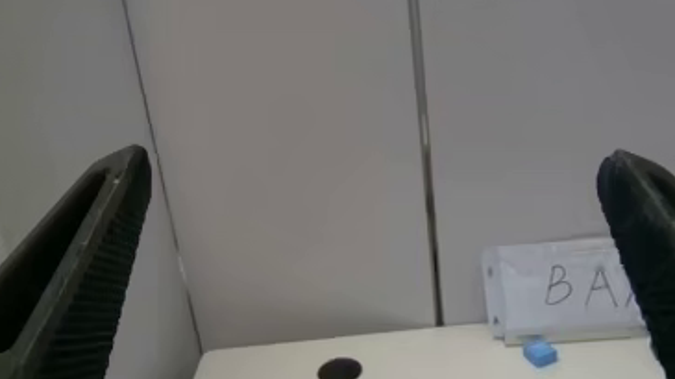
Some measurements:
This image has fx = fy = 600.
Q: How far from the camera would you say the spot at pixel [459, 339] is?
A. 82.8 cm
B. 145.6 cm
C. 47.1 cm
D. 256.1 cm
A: A
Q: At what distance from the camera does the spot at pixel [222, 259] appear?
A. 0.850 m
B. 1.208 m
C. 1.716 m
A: A
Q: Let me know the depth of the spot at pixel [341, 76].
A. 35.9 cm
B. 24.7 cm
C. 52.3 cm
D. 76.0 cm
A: D
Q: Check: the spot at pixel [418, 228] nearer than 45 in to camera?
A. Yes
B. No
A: A
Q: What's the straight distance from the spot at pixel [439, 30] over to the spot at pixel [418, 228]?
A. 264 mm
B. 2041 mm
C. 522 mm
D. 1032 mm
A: A
